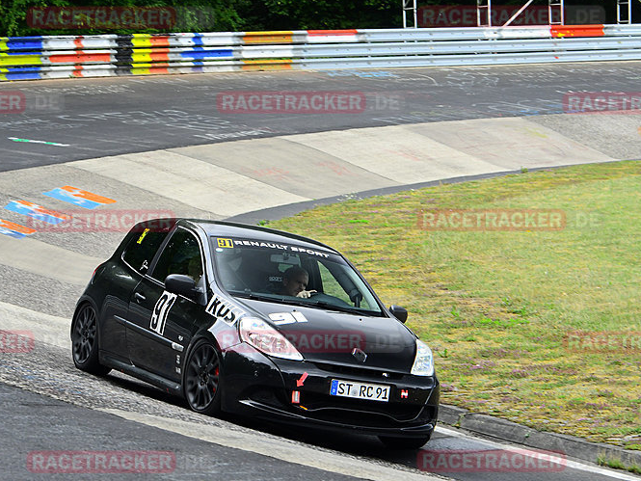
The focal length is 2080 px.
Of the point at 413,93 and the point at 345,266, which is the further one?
the point at 413,93

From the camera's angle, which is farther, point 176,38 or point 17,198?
point 176,38

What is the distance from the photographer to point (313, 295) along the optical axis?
55.8 feet

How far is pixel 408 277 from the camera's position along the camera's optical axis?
91.0 feet

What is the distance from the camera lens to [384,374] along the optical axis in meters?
15.3

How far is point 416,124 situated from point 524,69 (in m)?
17.9

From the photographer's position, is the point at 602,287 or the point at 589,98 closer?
the point at 602,287

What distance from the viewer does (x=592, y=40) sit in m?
72.6

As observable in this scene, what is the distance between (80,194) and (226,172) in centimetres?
562

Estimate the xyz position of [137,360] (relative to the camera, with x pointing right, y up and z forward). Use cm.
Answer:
(-154, -100, 1743)

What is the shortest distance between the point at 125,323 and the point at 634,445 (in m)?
4.70

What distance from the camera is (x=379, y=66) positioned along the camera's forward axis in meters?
66.3

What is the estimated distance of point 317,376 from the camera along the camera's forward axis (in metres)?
14.8

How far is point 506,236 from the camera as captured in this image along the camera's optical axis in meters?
32.9

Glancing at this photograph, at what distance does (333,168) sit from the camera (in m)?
44.2

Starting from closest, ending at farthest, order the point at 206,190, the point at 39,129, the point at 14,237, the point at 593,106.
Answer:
the point at 14,237
the point at 206,190
the point at 39,129
the point at 593,106

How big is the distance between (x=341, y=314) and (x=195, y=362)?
4.28 feet

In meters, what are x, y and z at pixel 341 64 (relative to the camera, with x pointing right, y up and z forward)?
(0.67, 5.54, 65.39)

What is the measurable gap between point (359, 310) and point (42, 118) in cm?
3215

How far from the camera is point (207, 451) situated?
498 inches

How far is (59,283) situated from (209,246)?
10157 millimetres

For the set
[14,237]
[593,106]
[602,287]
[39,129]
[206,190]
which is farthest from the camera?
[593,106]

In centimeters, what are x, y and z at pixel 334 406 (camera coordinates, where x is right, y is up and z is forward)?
(10, -119, 1492)
